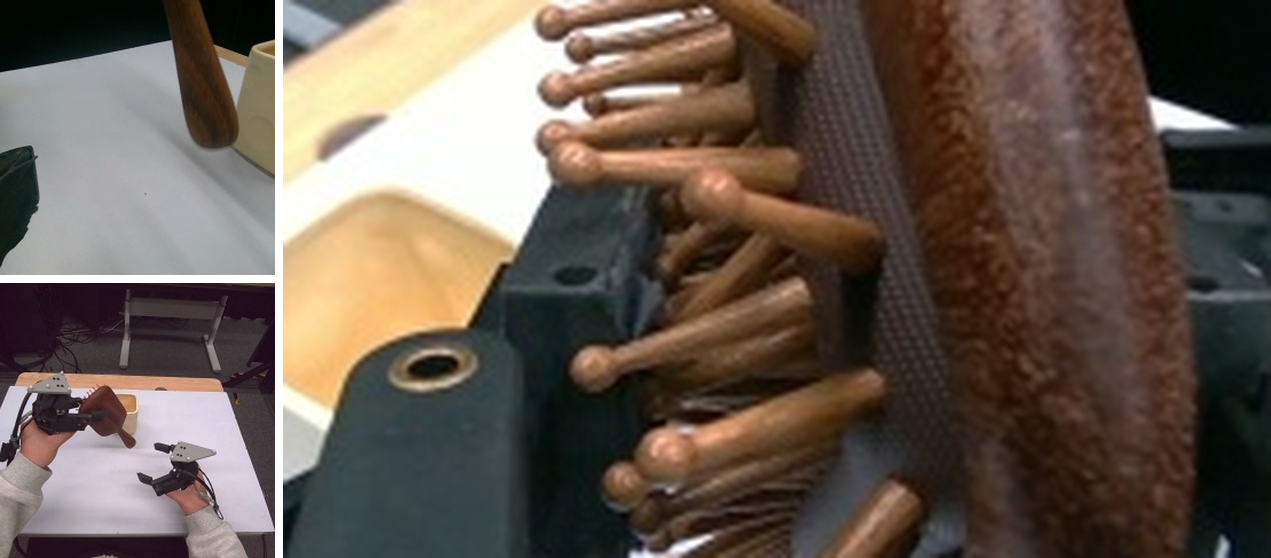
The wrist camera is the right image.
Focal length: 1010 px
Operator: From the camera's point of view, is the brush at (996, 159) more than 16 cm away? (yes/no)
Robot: no
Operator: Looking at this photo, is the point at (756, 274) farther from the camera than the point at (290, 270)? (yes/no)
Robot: no
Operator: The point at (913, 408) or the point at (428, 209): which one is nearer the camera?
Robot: the point at (913, 408)
